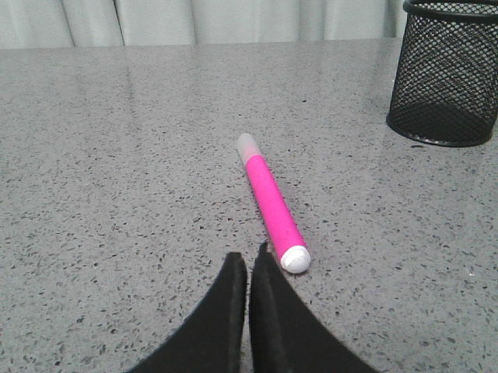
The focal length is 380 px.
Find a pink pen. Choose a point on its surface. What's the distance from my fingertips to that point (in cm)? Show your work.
Where the fingertips would meet: at (248, 279), depth ≈ 11.6 cm
Pink pen: at (271, 203), depth ≈ 21.4 cm
Ahead = object depth - fingertip depth = 21.4 - 11.6 = 9.8 cm
Right of the fingertips ≈ 1.3 cm
Down from the fingertips ≈ -1.5 cm
Total distance = sqrt(ahead^2 + right^2 + down^2) = sqrt(9.8^2 + 1.3^2 + (-1.5)^2) = 10.0 cm
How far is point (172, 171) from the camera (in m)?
0.273
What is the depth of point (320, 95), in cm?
39.0
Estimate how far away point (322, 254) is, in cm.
20.2
